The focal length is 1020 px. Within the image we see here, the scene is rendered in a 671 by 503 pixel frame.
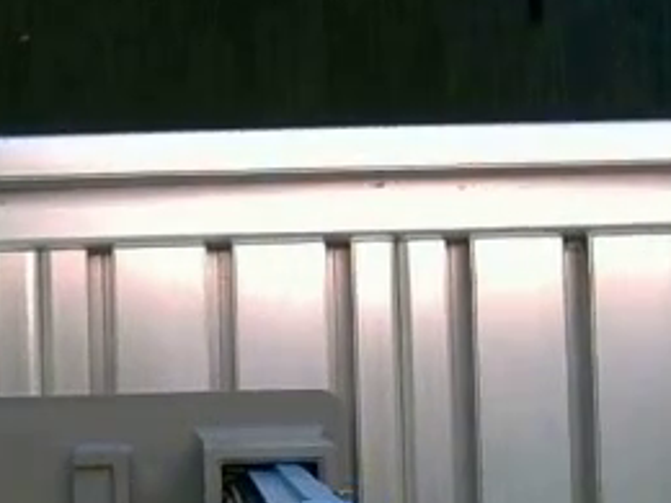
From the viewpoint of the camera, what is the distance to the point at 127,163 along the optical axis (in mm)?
336

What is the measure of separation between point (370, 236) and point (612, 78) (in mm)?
967

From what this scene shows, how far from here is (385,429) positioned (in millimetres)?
340

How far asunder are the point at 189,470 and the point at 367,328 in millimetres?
75

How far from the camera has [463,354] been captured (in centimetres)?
34.7

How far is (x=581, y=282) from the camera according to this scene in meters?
0.357

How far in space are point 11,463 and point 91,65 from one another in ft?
2.937

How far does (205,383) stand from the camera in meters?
0.332

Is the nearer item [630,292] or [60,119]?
[630,292]

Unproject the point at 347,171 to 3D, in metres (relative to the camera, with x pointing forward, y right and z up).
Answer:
(0.347, 0.003, 0.026)

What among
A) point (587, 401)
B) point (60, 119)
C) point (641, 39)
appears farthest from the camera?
point (641, 39)

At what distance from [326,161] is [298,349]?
6.3cm

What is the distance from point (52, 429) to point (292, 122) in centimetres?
88.5

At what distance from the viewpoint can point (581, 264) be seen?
35.8cm

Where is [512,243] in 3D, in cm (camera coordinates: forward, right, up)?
(35.3, 5.8, 0.2)

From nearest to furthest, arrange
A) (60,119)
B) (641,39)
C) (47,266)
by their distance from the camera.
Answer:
(47,266)
(60,119)
(641,39)

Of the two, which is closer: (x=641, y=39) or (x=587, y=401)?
(x=587, y=401)

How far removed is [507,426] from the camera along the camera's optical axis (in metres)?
0.346

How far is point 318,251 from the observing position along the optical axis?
0.343m

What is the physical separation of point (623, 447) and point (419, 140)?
4.84 inches

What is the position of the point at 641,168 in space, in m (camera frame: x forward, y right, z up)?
(0.362, 0.101, 0.027)

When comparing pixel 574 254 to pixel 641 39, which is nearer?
pixel 574 254

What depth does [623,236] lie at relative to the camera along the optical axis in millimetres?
359
